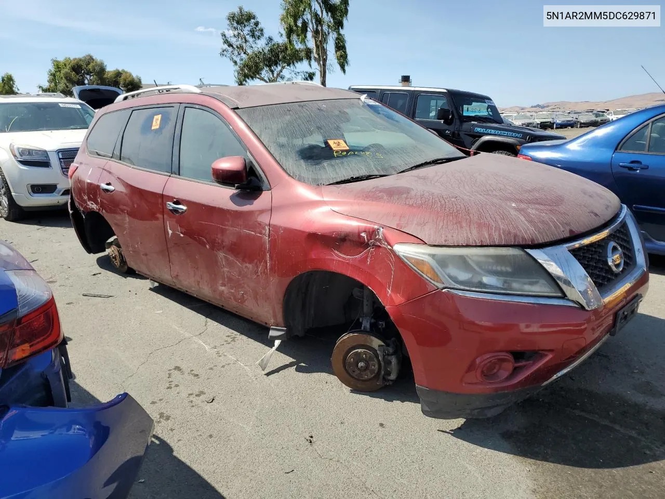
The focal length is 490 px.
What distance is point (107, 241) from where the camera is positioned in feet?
16.3

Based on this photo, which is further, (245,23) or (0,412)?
(245,23)

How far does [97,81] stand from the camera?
4828 centimetres

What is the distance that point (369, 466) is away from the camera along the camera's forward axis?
7.64ft

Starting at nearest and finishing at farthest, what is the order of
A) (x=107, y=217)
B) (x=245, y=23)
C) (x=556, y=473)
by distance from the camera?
(x=556, y=473)
(x=107, y=217)
(x=245, y=23)

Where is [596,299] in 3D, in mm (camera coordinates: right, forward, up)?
(1194, 2223, -227)

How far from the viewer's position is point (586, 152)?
4934mm

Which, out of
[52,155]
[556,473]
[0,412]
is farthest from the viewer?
[52,155]

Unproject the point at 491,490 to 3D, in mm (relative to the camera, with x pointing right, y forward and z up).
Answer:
(701, 2160, -1062)

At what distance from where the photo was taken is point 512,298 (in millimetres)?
2111

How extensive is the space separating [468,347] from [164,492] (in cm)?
152

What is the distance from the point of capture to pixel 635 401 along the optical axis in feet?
8.96

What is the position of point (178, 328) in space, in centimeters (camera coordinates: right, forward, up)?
(-120, 385, -62)

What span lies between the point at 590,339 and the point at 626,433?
65 centimetres

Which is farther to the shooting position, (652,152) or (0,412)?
(652,152)

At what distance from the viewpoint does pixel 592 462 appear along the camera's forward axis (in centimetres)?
229

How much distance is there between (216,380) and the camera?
3105 millimetres

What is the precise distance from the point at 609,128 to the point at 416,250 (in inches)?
150

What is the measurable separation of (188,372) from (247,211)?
1.15m

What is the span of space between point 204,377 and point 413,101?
319 inches

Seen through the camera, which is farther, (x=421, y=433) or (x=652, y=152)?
(x=652, y=152)

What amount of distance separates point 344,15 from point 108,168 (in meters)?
20.5

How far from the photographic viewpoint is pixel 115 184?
406 cm
